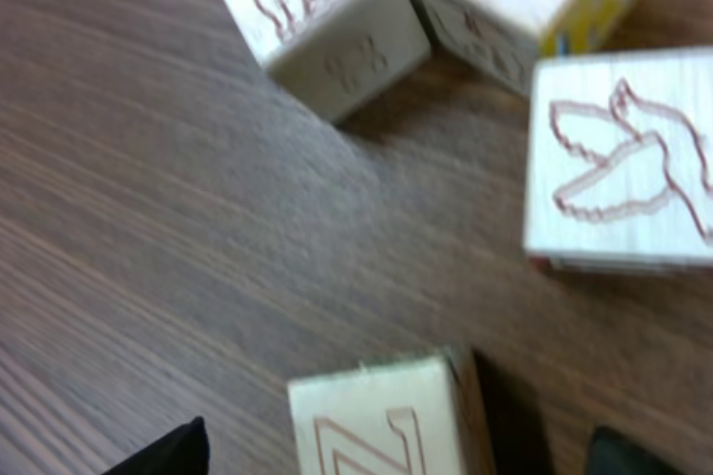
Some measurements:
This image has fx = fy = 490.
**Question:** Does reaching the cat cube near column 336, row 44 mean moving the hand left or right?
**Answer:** Left, that's it.

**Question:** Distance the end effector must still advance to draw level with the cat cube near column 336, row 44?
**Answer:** 3.2 centimeters more.

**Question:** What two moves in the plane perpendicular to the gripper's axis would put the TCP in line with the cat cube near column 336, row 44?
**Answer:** It's 1.2 centimeters to the left and 7.1 centimeters up in the gripper's frame.

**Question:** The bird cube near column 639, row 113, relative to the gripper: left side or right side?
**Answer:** It's right for the bird cube near column 639, row 113.

